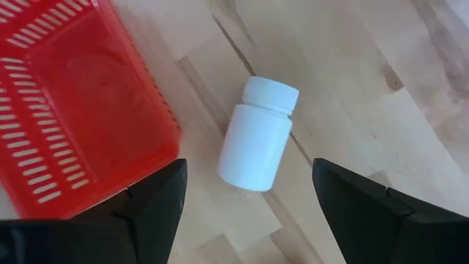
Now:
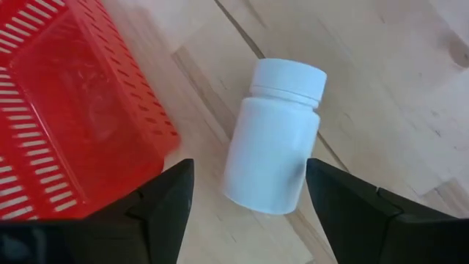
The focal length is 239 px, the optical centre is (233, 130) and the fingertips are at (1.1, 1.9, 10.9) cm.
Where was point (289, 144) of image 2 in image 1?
[270, 142]
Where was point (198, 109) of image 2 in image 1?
[197, 108]
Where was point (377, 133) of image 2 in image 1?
[332, 133]
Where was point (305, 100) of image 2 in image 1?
[283, 110]
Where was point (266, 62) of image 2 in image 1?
[255, 80]
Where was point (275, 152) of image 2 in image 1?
[260, 147]
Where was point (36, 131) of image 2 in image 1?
[52, 119]
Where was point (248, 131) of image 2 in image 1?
[241, 130]
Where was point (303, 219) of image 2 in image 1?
[275, 196]
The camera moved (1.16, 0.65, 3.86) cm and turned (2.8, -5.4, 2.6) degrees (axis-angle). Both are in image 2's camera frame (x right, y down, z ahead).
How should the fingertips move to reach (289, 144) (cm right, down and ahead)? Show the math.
Same point in image 1: (270, 142)
Lens distortion: small
With the camera's turn undone = (270, 142) rotated by (-2.8, 5.4, -2.6) degrees = (294, 152)
Shift in y = 152 - 144 = 8 px, too small to triangulate
Depth ~ 10.2 cm
Right of the camera = (x - centre x) * depth / focal length = (289 - 233) * 10.2 / 239 = 2.4 cm
Down from the camera = (y - centre y) * depth / focal length = (144 - 130) * 10.2 / 239 = 0.6 cm
From the fingertips = (right, down, depth) - fingertips = (2.4, 0.6, 10.2) - (1.1, 1.9, 10.9) = (1.3, -1.3, -0.7) cm
Between the fingers? maybe
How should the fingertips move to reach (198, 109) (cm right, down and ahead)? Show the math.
Same point in image 1: (197, 108)
Lens distortion: small
With the camera's turn undone = (197, 108) rotated by (-2.8, 5.4, -2.6) degrees = (219, 121)
Shift in x = 219 - 198 = 21 px
Pixels from centre = 219 - 233 = -14 px
Depth = (focal length * move right - pixels from centre * move ahead) / shift = (239 * 1.16 - (-14) * 3.86) / 21 = (277.24 - (-54.04)) / 21 = 331.28 / 21 = 15.8 cm
Right of the camera = (x - centre x) * depth / focal length = (198 - 233) * 15.8 / 239 = -2.3 cm
Down from the camera = (y - centre y) * depth / focal length = (109 - 130) * 15.8 / 239 = -1.4 cm
From the fingertips = (right, down, depth) - fingertips = (-2.3, -1.4, 15.8) - (1.1, 1.9, 10.9) = (-3.4, -3.3, 4.9) cm
Between the fingers? no
